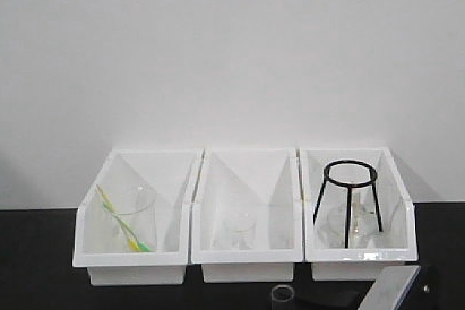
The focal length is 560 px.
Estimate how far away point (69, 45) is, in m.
0.876
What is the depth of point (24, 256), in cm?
87.4
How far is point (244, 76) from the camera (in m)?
0.900
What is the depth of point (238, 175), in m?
0.959
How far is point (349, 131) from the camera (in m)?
0.942
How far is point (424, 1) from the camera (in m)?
0.859
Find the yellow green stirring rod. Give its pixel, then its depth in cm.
(136, 243), 86.2 cm
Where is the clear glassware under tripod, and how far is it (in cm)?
(329, 226), 92.0 cm
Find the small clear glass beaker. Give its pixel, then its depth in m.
(242, 225), 0.917 m
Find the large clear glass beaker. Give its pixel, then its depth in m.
(132, 207), 0.957 m
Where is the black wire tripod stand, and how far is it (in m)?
(351, 174), 0.957 m
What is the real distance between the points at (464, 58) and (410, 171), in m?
0.212
